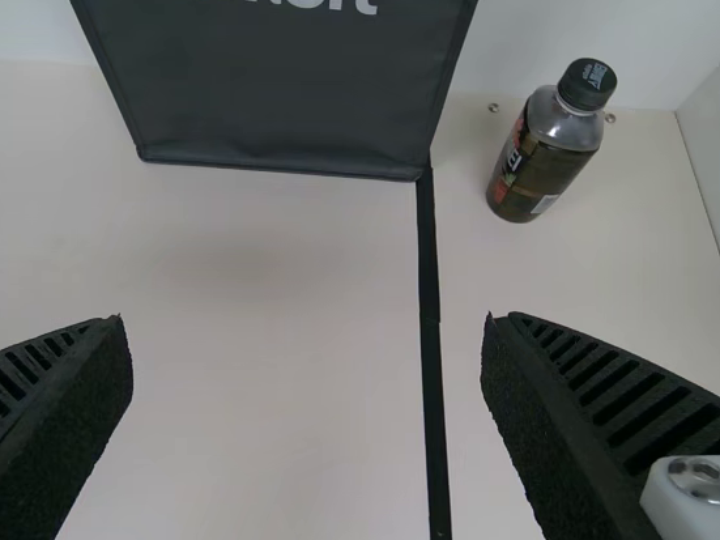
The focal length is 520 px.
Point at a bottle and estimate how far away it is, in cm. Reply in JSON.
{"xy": [548, 145], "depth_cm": 43.1}
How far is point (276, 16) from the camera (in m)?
0.383
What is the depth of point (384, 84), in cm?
43.7
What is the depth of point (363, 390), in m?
0.442
